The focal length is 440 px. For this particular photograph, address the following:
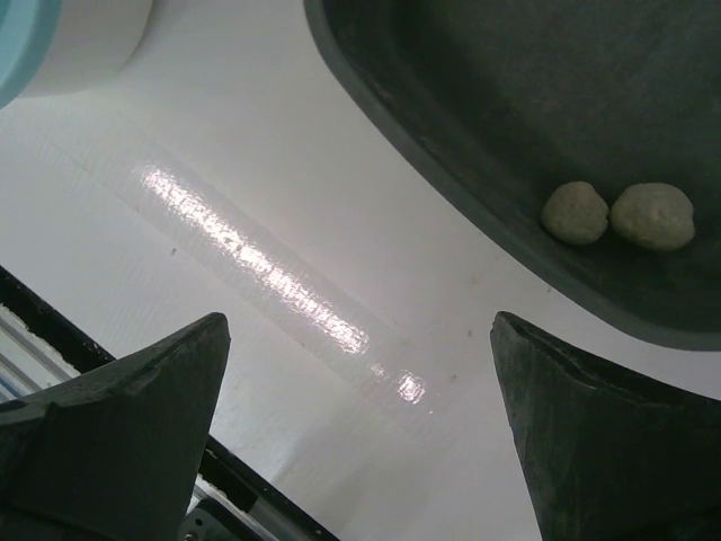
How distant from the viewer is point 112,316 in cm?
31.7

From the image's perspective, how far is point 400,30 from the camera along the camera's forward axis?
22.2cm

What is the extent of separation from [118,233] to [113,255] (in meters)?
0.02

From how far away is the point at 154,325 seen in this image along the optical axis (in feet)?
1.02

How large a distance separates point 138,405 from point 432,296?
19.0cm

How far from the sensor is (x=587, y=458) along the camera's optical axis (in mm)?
87

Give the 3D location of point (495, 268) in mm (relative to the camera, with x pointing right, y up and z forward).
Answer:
(73, 1, 246)

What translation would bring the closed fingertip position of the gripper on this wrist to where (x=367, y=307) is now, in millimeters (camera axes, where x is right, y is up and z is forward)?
(4, -5, 119)

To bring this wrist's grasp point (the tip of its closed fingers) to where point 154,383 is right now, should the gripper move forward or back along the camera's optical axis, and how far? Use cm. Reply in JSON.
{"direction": "back", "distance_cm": 5.4}

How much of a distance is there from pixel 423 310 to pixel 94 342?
249mm

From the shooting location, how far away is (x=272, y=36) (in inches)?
9.55

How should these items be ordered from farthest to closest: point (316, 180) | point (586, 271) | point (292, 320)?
1. point (292, 320)
2. point (316, 180)
3. point (586, 271)

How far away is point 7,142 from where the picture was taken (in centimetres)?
30.1

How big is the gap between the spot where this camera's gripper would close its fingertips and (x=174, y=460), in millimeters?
69

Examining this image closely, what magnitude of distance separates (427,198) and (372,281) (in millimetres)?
58

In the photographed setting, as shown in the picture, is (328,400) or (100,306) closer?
(328,400)

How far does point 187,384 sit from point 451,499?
23.7 centimetres

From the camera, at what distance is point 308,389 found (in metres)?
0.29

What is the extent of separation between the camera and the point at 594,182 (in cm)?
22.2

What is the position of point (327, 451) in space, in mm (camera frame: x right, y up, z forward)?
(-25, -125, 302)

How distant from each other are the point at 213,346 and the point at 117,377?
0.143 feet

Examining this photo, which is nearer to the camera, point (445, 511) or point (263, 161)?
point (263, 161)

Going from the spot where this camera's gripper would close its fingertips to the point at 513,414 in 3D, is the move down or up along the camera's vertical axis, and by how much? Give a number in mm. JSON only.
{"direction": "down", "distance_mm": 25}

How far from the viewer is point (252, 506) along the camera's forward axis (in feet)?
1.09

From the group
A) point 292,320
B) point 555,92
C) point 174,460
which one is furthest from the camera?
point 292,320

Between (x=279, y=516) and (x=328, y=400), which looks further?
(x=279, y=516)

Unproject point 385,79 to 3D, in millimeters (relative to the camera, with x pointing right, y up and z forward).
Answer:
(10, 87, 201)
